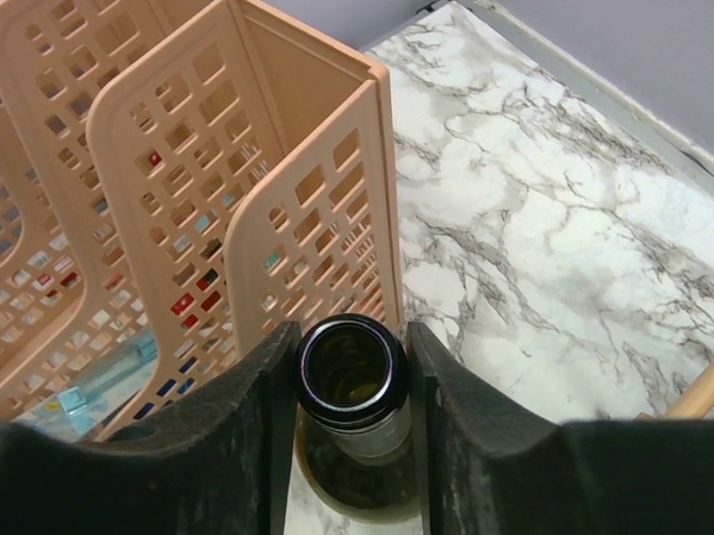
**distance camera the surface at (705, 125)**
18.2in.

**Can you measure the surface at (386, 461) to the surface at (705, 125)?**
18.2in.

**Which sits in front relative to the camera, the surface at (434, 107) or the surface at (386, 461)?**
The surface at (386, 461).

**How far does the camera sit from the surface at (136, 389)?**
14.3in.

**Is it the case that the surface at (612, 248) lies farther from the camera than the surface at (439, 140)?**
Nope.

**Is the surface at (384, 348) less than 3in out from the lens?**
Nope.

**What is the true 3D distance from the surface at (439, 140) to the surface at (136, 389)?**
13.7in.

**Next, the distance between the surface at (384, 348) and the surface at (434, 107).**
17.5in.

